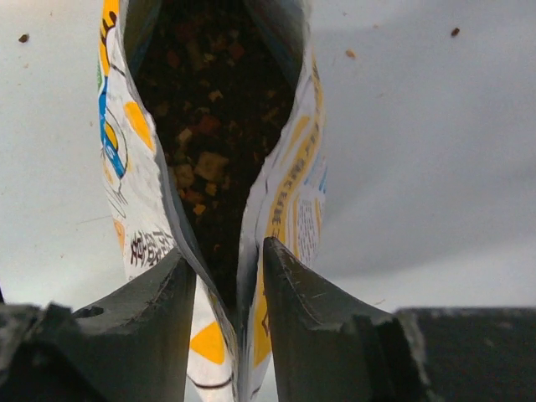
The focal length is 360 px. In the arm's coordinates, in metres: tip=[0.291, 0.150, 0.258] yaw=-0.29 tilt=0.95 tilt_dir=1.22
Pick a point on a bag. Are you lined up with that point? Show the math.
Bag: at (230, 342)
Where the gripper would land if lowered vertically: (217, 236)
Gap right in the image ~ -0.001 m
Gap up in the image ~ -0.037 m
Image right, in the arm's axes = (cos(yaw), sin(yaw)) = (cos(-0.29), sin(-0.29)) = (0.958, -0.286)
Image up, in the arm's axes = (-sin(yaw), cos(yaw)) = (0.286, 0.958)
Move = gap right * image right + gap up * image up = -0.001 * (0.958, -0.286) + (-0.037) * (0.286, 0.958) = (-0.012, -0.035) m
Goal = tip + move = (0.291, 0.150) + (-0.012, -0.035) = (0.279, 0.115) m
Length of the move = sqrt((-0.012)**2 + (-0.035)**2) = 0.037 m
Lined up (within 0.02 m)? 0.037 >= 0.02, so no
